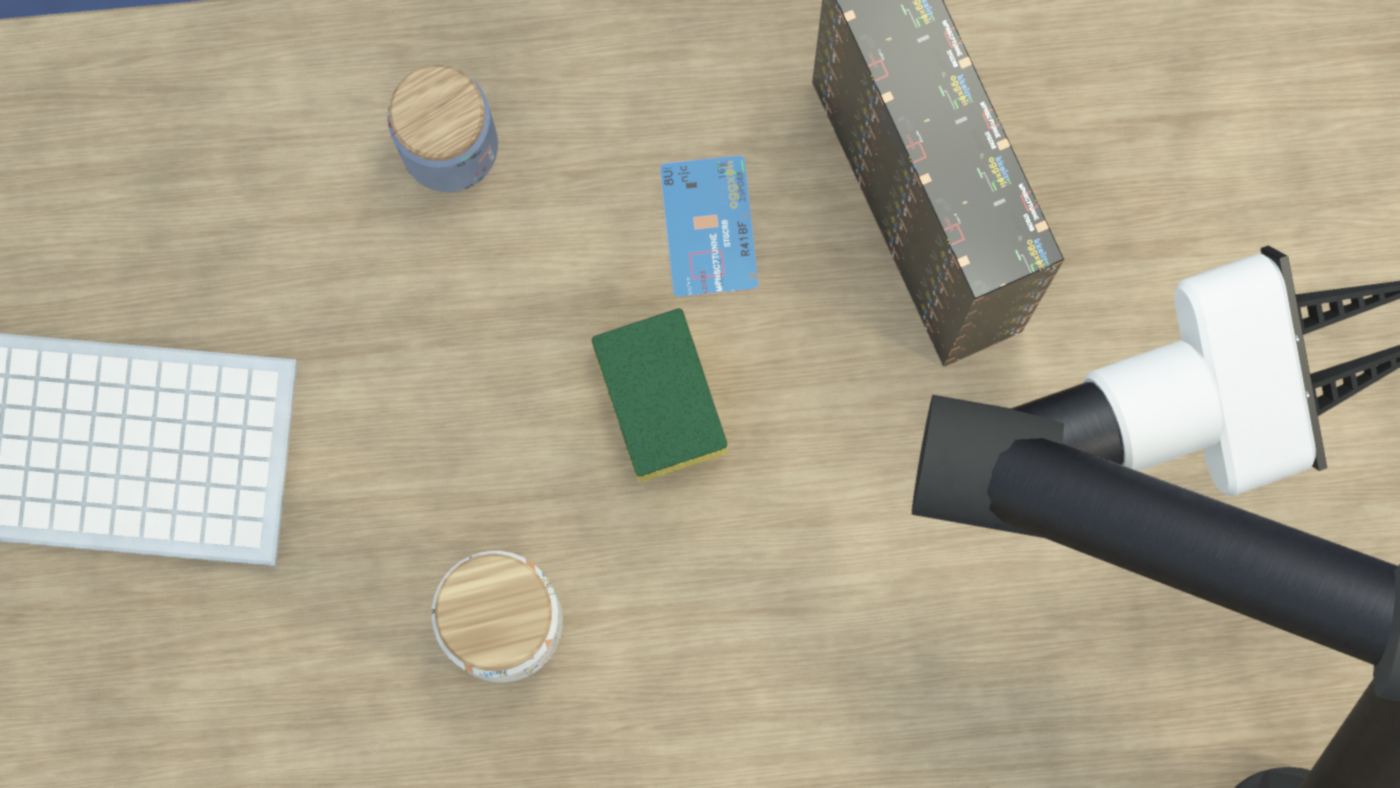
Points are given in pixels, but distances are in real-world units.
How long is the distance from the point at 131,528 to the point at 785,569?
40.9 cm

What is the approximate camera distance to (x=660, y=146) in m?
2.35

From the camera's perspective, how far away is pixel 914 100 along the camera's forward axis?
6.744 feet

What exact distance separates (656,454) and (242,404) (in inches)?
10.35

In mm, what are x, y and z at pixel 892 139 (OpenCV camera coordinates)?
(109, -144, 2087)

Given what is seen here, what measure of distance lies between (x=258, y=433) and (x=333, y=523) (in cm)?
7.4

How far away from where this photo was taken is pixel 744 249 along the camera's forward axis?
2.34 m

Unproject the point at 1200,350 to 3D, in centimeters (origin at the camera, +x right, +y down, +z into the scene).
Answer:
(27.4, -2.4, 201.8)

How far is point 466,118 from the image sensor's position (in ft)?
7.33

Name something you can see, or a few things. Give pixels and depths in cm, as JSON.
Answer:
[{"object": "sponge", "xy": [660, 394], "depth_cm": 228.6}, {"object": "jar", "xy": [443, 128], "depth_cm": 223.3}]

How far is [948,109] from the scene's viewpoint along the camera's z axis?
205.5 centimetres

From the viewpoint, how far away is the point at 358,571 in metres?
2.31

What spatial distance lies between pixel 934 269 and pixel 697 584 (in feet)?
0.93

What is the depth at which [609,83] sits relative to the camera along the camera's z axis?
7.712 feet

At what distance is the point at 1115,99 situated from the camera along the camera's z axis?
2.35 meters
